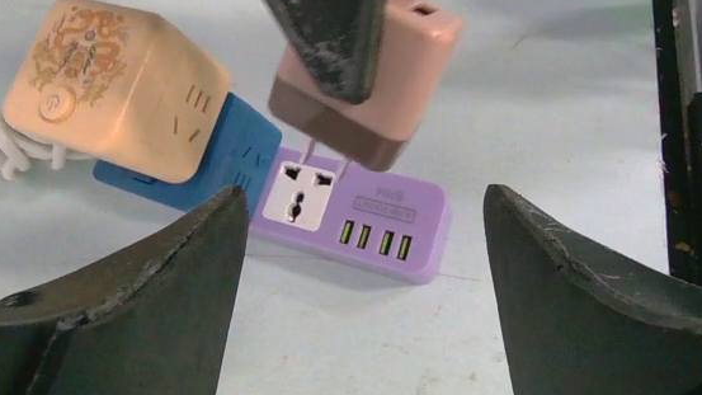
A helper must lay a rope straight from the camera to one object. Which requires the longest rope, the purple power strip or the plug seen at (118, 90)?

the purple power strip

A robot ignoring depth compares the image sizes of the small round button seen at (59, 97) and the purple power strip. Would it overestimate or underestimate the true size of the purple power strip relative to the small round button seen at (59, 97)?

underestimate

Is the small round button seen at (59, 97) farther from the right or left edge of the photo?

right

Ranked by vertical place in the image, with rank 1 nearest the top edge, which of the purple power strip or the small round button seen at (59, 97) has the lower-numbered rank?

the small round button

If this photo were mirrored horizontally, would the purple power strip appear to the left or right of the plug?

left

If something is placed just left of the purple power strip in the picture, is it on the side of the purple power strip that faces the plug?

yes

